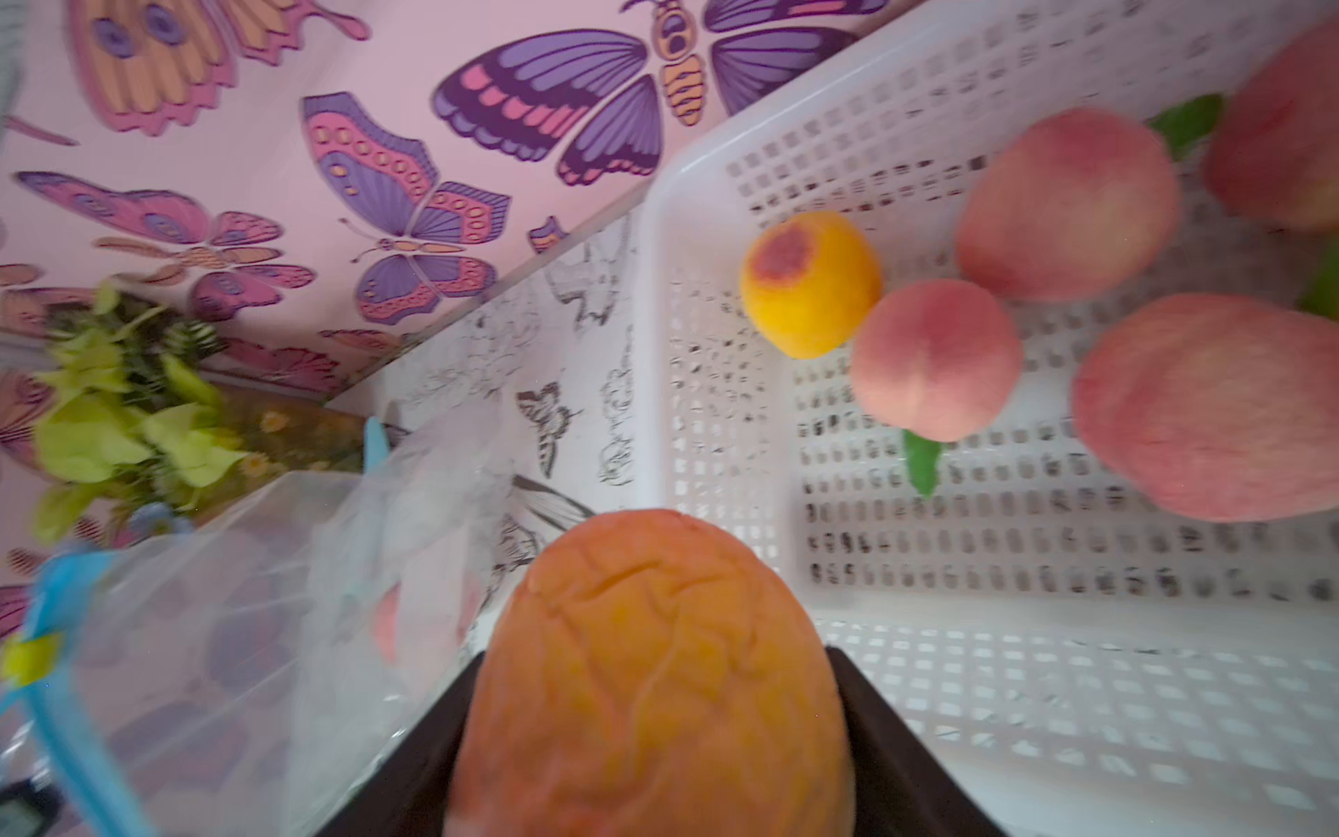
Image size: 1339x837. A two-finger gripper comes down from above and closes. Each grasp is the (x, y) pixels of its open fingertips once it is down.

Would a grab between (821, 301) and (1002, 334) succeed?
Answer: No

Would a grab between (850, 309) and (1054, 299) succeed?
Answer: No

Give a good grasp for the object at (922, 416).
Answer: [[836, 405], [1042, 317]]

